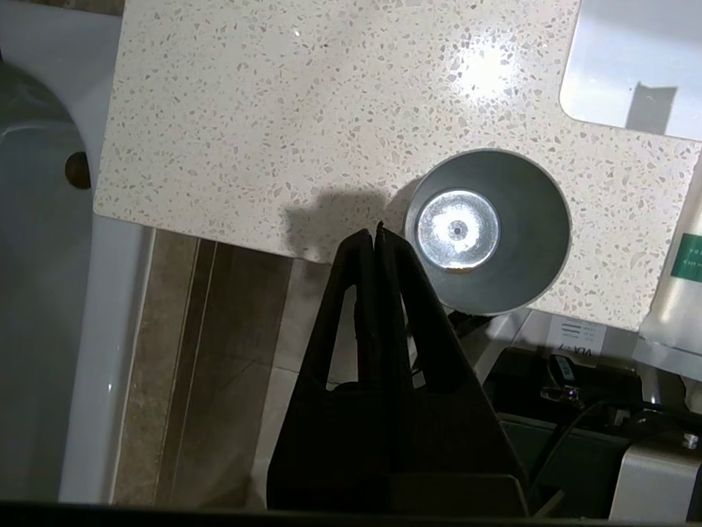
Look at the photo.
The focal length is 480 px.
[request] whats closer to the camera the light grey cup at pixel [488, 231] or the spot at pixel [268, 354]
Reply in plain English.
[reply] When the light grey cup at pixel [488, 231] and the spot at pixel [268, 354] are compared by distance to the camera, the closer is the light grey cup at pixel [488, 231].
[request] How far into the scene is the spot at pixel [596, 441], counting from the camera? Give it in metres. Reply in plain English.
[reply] The camera sees the spot at pixel [596, 441] at a depth of 0.353 metres.
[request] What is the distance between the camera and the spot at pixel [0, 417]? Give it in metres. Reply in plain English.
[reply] Seen from the camera, the spot at pixel [0, 417] lies at a depth of 1.074 metres.
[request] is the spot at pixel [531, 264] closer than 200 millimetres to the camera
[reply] no
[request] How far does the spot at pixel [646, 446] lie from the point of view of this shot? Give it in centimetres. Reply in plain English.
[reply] The depth of the spot at pixel [646, 446] is 35.4 centimetres.
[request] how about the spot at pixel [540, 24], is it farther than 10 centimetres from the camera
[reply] yes
